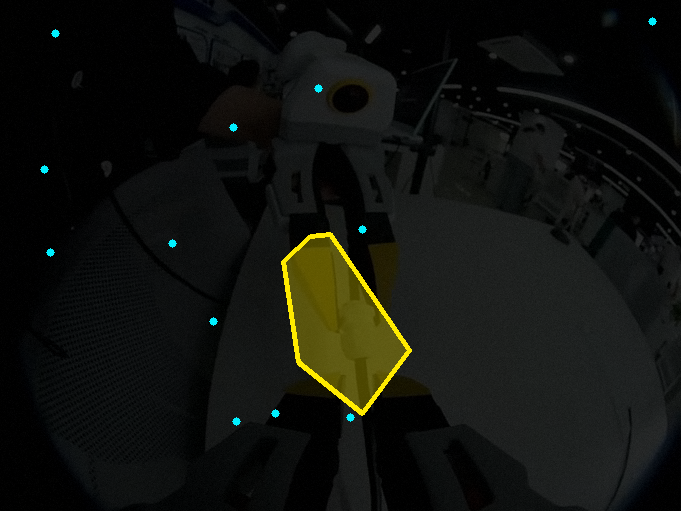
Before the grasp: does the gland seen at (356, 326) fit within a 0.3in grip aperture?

No.

